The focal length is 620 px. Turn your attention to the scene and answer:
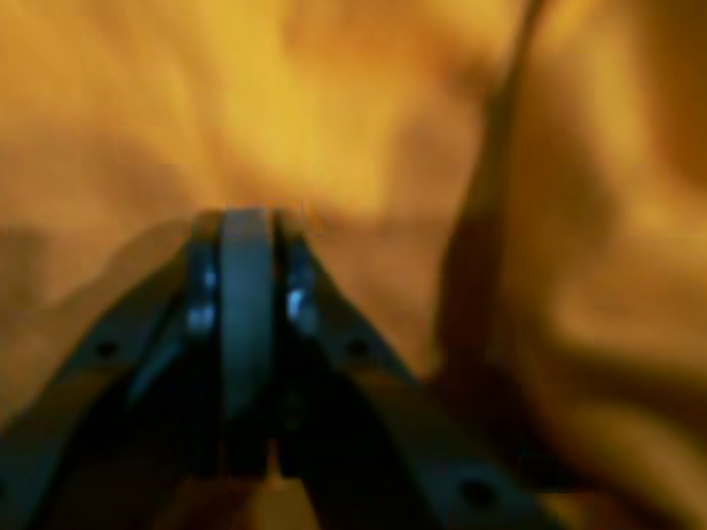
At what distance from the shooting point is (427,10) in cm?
13.5

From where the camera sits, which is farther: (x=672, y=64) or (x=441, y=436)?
(x=672, y=64)

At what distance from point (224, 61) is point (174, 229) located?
0.117ft

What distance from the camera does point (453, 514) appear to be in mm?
61

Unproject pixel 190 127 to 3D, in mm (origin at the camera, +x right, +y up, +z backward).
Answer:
(-34, 28, -125)

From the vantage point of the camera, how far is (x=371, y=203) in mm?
138

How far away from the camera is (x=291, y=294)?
94 mm

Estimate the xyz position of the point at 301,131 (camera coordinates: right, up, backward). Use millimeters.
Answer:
(-11, 28, -131)

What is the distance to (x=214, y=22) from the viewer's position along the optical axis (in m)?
0.124

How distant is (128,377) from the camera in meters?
0.077

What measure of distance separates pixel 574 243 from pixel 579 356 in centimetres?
2.4

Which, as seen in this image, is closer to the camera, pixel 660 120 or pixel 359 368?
pixel 359 368

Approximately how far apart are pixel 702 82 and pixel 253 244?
0.368ft

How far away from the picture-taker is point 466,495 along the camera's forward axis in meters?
0.066

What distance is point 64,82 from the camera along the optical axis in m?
0.117

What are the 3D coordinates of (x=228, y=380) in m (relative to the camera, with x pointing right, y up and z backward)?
(-0.019, -0.018, -0.094)

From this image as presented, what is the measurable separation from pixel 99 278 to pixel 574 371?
103 mm

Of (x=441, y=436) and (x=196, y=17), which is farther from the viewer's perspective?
(x=196, y=17)

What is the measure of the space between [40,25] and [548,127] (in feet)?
0.351

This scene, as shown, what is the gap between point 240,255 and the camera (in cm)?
9.8
